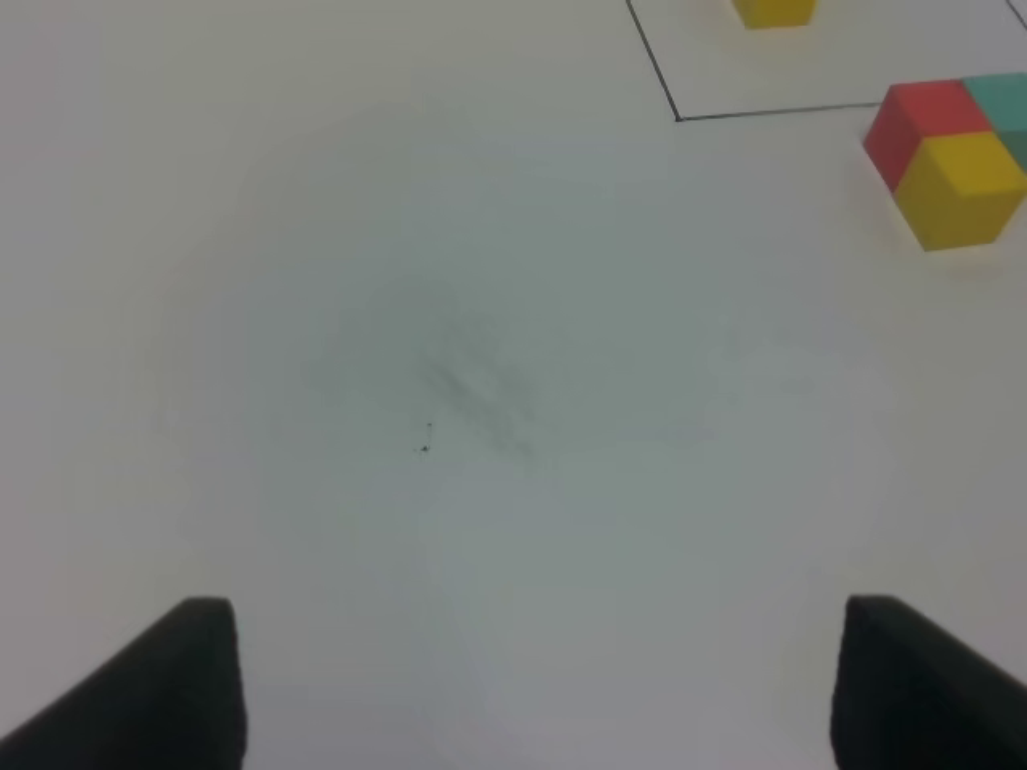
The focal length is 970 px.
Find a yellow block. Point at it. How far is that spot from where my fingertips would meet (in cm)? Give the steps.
Where the fingertips would meet: at (549, 628), depth ~ 12.4 cm
Yellow block: at (960, 191), depth ~ 45.3 cm
Ahead = object depth - fingertip depth = 45.3 - 12.4 = 32.9 cm
Right of the fingertips ~ 19.8 cm
Down from the fingertips ~ -12.2 cm
Total distance = sqrt(ahead**2 + right**2 + down**2) = sqrt(32.9**2 + 19.8**2 + (-12.2)**2) = 40.3 cm
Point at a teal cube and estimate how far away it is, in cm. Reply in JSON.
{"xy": [1000, 95], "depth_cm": 48.9}
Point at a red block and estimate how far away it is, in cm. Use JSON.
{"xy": [939, 108], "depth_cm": 48.3}
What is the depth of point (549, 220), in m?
0.473
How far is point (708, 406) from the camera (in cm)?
41.8
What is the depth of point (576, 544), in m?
0.376
